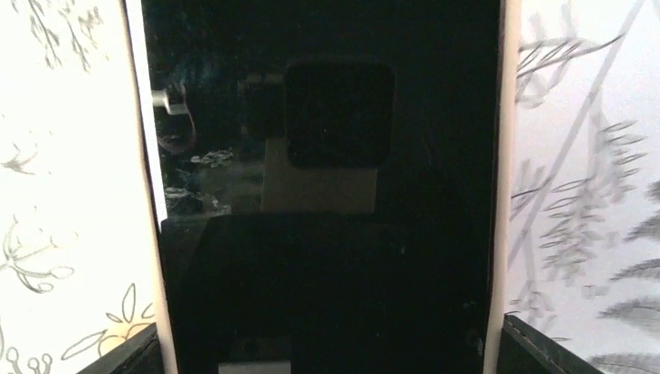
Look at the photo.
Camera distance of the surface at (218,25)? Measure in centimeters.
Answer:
8.2
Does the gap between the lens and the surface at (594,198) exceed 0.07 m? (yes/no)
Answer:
yes
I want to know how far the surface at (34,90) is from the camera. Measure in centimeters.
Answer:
8.2
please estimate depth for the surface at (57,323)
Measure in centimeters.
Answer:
9.3
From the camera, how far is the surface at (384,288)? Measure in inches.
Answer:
3.6
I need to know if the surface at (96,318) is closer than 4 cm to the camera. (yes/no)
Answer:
no
